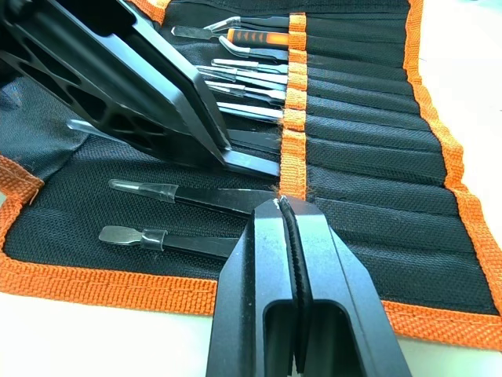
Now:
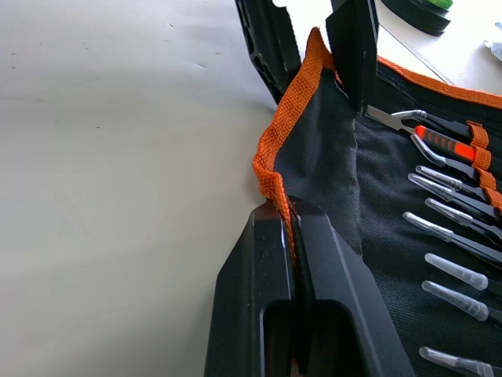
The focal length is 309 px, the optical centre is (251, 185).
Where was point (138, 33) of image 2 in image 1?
out of view
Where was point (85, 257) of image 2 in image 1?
out of view
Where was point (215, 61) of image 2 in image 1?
out of view
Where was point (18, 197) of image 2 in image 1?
out of view
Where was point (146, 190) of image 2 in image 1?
out of view
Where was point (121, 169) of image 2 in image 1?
out of view
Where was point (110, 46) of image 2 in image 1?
out of view
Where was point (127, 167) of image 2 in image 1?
out of view
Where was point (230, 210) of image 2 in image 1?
out of view
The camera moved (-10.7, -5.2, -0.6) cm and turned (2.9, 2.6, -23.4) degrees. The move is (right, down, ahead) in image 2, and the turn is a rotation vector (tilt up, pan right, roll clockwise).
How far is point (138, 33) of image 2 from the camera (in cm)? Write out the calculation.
Same point in image 1: out of view, so can't triangulate
Depth by eye ~ 15.6 cm
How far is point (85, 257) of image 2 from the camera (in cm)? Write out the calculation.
Same point in image 1: out of view, so can't triangulate
Depth by eye ~ 8.6 cm
